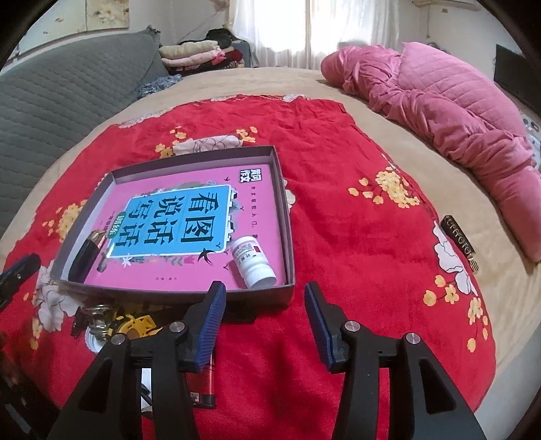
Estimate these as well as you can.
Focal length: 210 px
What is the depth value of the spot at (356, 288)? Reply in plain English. The depth of the spot at (356, 288) is 18.2 cm.
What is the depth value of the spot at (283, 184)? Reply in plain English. The depth of the spot at (283, 184) is 23.2 cm.
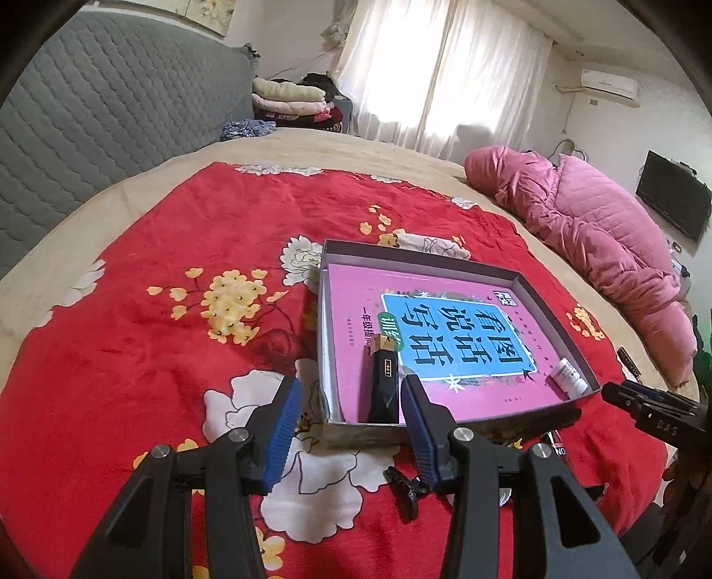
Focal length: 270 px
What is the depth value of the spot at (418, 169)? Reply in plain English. The depth of the spot at (418, 169) is 100.4 cm.
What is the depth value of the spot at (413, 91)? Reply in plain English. The depth of the spot at (413, 91) is 197.9 cm.
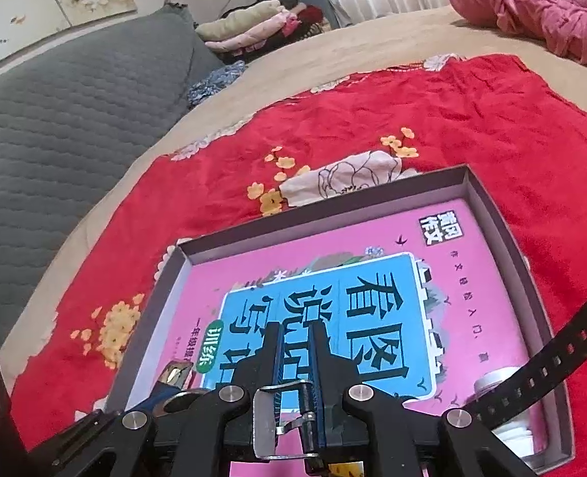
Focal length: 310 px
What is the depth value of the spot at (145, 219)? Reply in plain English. The depth of the spot at (145, 219) is 49.8 cm.
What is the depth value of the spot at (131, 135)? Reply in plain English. The depth of the spot at (131, 135) is 96.7 cm.
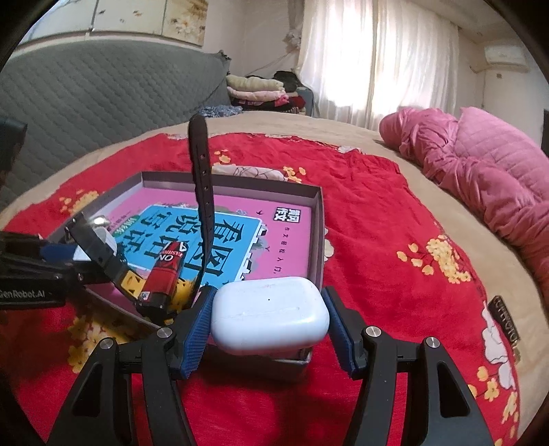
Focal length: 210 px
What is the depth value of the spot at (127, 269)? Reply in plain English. The depth of the spot at (127, 269) is 13.4 cm.
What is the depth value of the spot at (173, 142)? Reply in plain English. The depth of the spot at (173, 142) is 56.9 cm.
